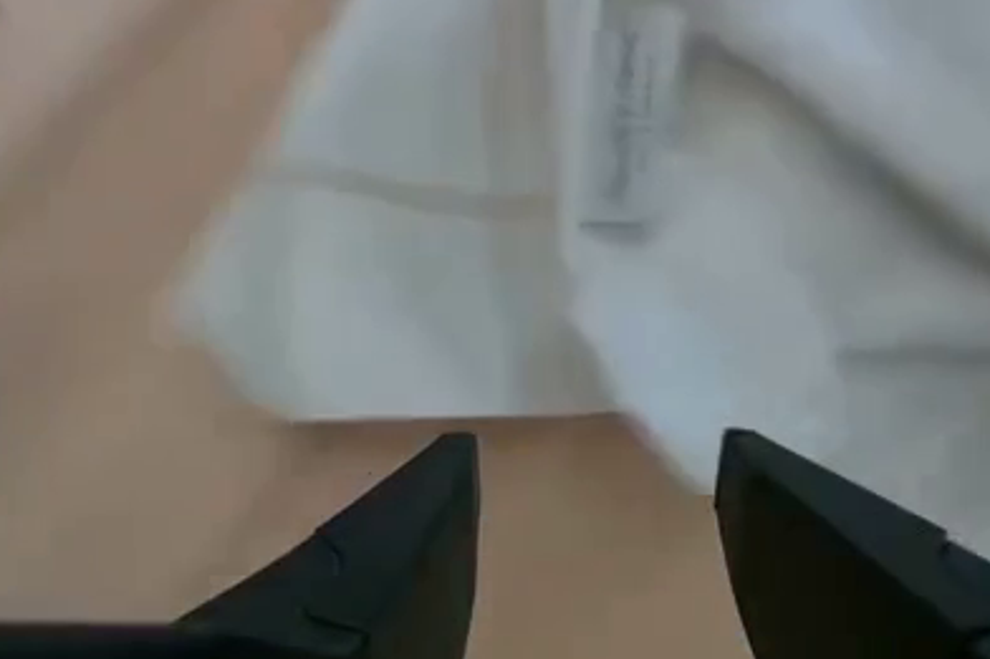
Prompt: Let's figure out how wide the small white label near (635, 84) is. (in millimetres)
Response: 20

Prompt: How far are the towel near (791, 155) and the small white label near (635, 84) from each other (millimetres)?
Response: 42

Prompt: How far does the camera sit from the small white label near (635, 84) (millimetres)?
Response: 201

